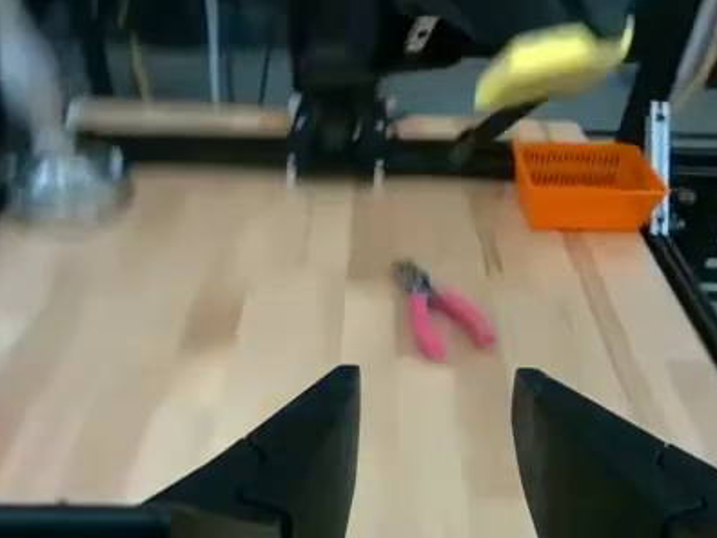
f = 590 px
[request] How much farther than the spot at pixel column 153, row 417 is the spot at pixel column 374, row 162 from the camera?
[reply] around 28.4 cm
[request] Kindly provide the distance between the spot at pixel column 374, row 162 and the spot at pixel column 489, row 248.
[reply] around 19.2 cm
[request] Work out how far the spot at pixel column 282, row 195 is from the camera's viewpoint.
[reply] around 71.5 cm
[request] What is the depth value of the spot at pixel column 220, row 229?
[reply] around 65.6 cm
